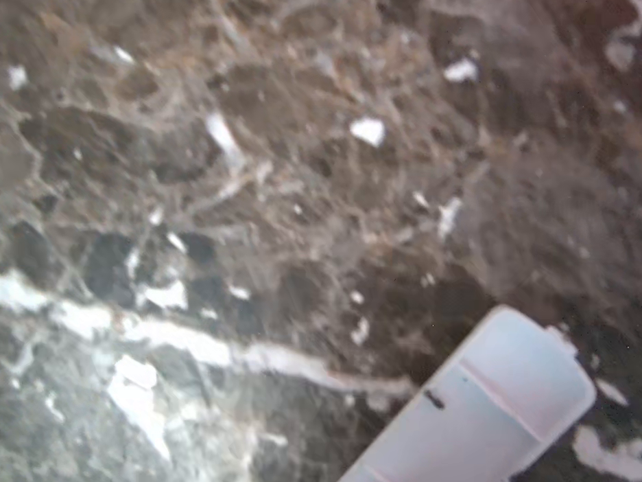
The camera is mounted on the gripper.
Can you measure the point at column 586, row 358 to the small white cover near column 466, row 434 (inches)?
approx. 1.1 inches
Can you measure the point at column 636, row 336 to the point at column 346, row 121 (inches)?
approx. 2.7 inches
Can you measure the point at column 61, row 421 to the point at column 472, row 172 (inches)?
approx. 3.9 inches
Can you measure the point at column 29, row 323 to the point at column 263, row 456 (inches)?
approx. 2.2 inches
depth of the point at column 263, row 456
Measure in inches.
approx. 3.7 inches
